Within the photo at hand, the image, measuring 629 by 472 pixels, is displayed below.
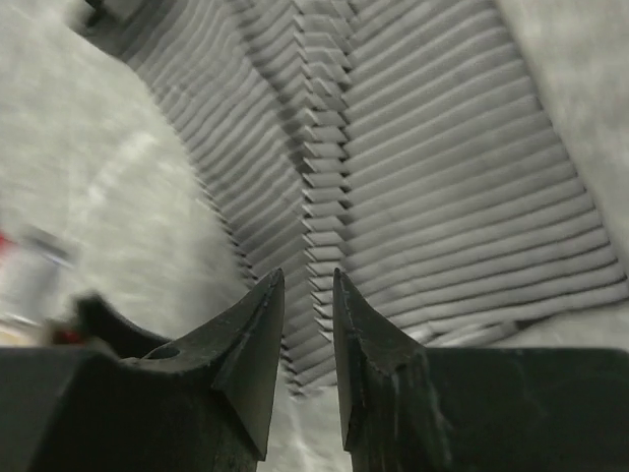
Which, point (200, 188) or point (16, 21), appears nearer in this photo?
point (200, 188)

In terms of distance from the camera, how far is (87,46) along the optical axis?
0.342 meters

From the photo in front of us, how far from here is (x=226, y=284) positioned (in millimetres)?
327

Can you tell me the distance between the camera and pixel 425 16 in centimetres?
23.0

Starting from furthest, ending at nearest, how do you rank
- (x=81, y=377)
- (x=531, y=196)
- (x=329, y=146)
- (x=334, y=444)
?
(x=334, y=444)
(x=329, y=146)
(x=531, y=196)
(x=81, y=377)

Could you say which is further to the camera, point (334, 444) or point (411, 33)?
point (334, 444)

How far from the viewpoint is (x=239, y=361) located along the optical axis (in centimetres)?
7.7

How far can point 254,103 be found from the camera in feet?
0.938

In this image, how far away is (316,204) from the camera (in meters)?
0.280

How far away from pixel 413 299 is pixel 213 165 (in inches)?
7.06

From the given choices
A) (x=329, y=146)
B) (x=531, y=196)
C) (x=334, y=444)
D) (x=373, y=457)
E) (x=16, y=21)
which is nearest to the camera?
(x=373, y=457)

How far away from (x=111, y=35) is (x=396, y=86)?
244mm

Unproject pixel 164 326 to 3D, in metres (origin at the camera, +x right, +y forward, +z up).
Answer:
(-0.137, 0.365, -0.082)

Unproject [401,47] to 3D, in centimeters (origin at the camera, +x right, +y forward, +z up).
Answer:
(5.3, 23.8, 11.4)

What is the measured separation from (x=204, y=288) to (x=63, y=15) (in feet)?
0.883

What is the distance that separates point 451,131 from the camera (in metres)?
0.236

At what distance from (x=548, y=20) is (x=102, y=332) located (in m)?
0.324

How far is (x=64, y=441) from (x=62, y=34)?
0.426 meters

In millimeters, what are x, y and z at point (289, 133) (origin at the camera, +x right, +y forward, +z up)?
(-18, 279, 72)

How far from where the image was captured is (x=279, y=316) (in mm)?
142

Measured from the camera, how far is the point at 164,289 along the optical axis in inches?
14.04

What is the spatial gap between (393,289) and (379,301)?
14mm

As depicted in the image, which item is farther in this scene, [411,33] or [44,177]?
[44,177]
